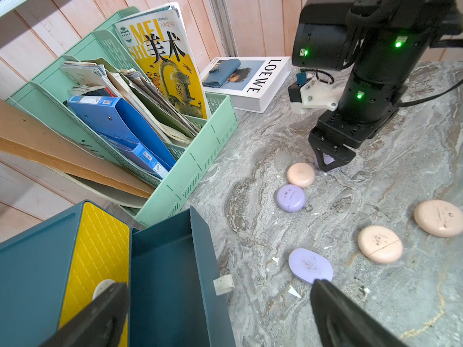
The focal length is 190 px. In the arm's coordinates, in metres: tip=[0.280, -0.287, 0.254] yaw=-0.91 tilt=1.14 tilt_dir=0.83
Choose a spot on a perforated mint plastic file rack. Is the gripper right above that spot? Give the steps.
Perforated mint plastic file rack: at (171, 193)
Spot straight below the gripper: (278, 315)
Gap right in the image ≈ -0.173 m
Gap up in the image ≈ 0.196 m
Image right, in the arm's axes = (cos(yaw), sin(yaw)) = (cos(-0.91), sin(-0.91)) = (0.614, -0.790)
Image up, in the arm's axes = (-sin(yaw), cos(yaw)) = (0.790, 0.614)
Move = gap right · image right + gap up · image up = -0.173 · (0.614, -0.790) + 0.196 · (0.790, 0.614) = (0.049, 0.257) m
Goal = tip + move = (0.280, -0.287) + (0.049, 0.257) = (0.329, -0.030) m
Distance to move = √(0.049² + 0.257²) = 0.262 m
Lined up (within 0.02 m)? 0.262 ≥ 0.02, so no
